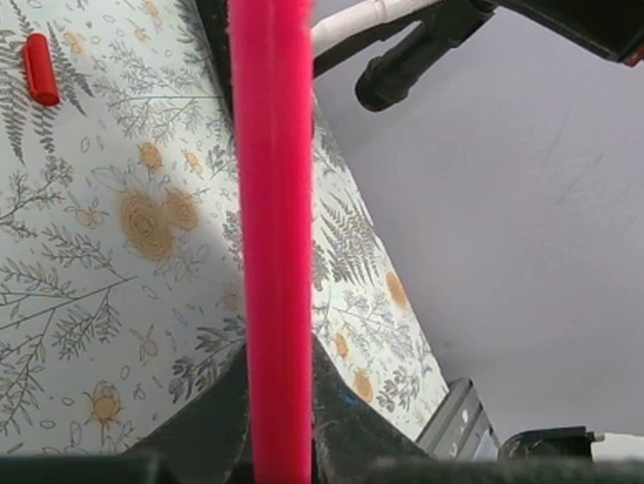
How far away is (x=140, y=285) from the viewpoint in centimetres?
35.3

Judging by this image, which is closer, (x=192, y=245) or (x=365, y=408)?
(x=365, y=408)

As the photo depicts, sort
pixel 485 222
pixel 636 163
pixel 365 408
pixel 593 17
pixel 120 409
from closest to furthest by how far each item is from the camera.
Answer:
pixel 365 408, pixel 593 17, pixel 120 409, pixel 636 163, pixel 485 222

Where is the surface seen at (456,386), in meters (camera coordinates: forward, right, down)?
(0.723, 0.149, 0.160)

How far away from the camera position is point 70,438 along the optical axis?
274 millimetres

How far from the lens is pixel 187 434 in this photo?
8.4 cm

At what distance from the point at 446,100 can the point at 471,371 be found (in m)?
0.30

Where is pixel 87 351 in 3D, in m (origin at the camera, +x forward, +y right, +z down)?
(0.302, -0.111, 0.052)

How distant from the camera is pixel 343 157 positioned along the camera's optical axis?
76.8 cm

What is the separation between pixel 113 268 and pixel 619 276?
0.53 metres

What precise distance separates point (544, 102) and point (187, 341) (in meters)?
0.48

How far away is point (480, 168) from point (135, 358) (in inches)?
19.21

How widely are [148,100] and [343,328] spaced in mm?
242

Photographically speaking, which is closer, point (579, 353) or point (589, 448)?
point (589, 448)

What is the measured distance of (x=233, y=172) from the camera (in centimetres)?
49.7

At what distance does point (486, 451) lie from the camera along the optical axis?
0.71 m

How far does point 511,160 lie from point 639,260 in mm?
161

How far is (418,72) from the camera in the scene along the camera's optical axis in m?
0.62

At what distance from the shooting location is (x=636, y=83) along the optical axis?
647 mm

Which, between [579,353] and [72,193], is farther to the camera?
[579,353]

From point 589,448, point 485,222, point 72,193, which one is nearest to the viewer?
point 72,193

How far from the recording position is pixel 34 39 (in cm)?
35.0

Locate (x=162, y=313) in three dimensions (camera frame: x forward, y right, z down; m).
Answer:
(0.359, -0.089, 0.040)
